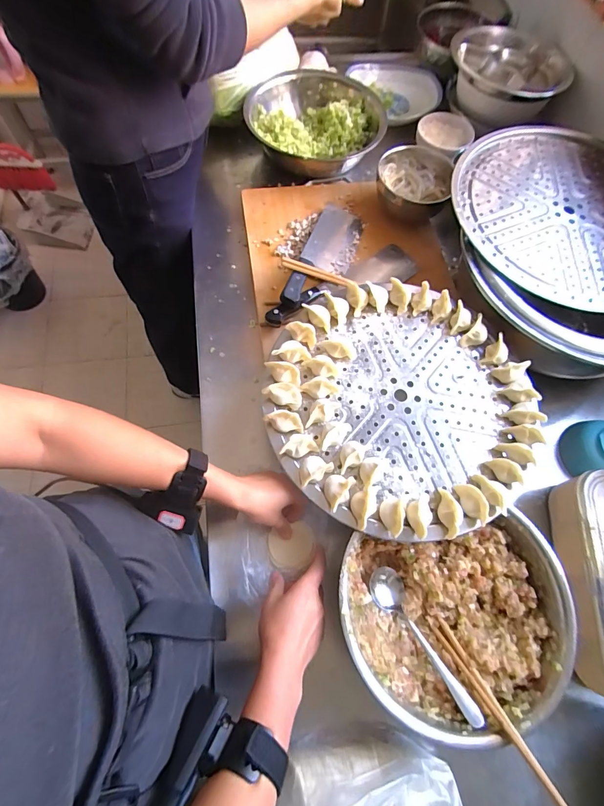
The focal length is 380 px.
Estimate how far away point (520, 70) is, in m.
0.818
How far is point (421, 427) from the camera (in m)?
0.480
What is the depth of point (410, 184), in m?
0.682
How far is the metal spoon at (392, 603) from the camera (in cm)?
43.4
